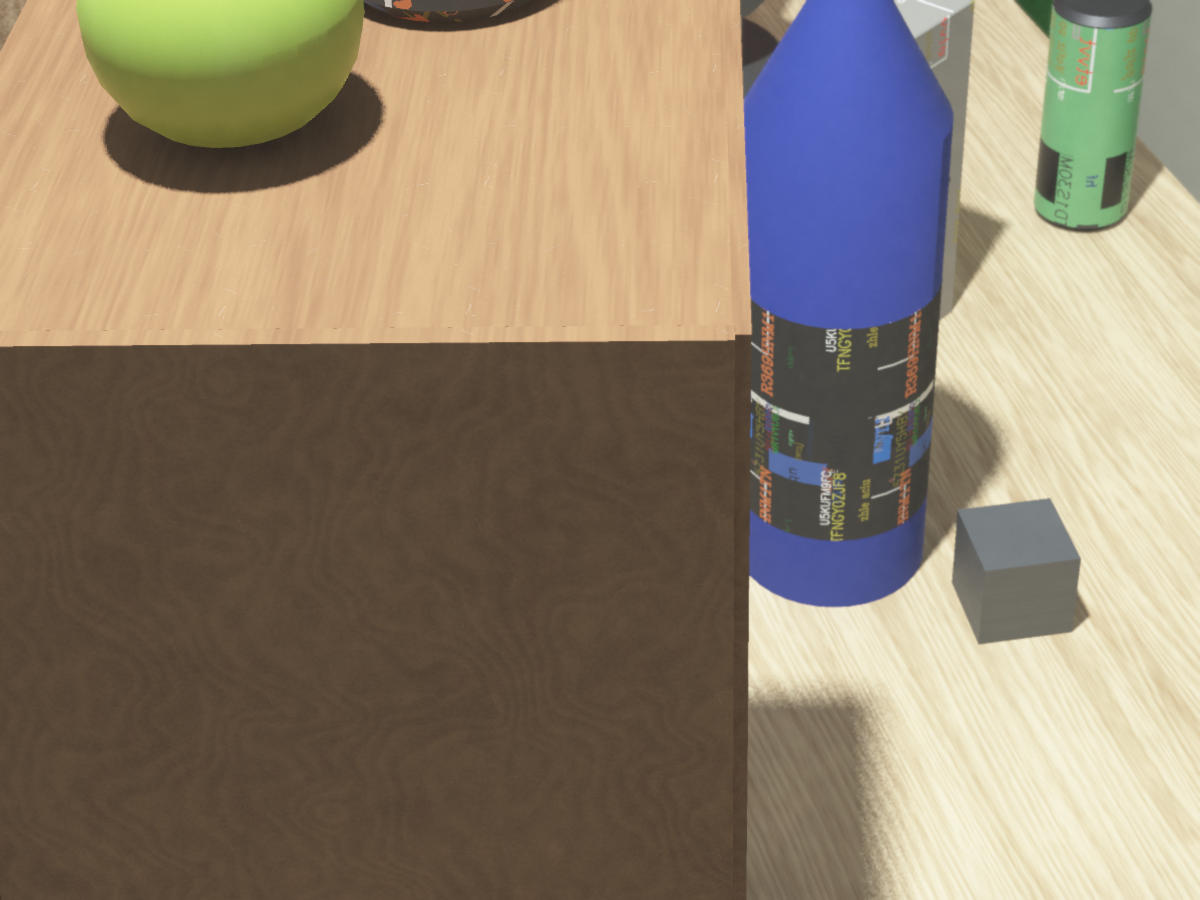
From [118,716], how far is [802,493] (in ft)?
1.669

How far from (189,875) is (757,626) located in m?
0.492

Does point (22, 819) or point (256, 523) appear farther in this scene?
point (22, 819)

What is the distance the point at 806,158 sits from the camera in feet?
2.955

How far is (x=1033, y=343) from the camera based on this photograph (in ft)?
3.938

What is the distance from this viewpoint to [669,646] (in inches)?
20.41

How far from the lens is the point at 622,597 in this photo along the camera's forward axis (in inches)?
20.07

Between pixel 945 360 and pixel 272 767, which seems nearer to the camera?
pixel 272 767

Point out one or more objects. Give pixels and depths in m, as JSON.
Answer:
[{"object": "block", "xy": [1015, 571], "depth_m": 0.992}]

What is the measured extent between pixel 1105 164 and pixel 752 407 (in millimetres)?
363

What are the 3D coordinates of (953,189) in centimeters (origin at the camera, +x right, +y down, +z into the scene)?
(18.4, -13.5, 117.3)

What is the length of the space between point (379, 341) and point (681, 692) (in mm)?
117

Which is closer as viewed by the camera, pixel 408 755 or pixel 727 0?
pixel 408 755

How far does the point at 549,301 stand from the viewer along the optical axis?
480 mm

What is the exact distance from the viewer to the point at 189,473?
1.614ft

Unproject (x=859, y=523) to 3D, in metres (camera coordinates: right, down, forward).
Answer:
(0.116, 0.033, 1.009)

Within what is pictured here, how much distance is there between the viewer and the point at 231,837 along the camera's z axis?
0.562 m

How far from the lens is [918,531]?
1.040 m
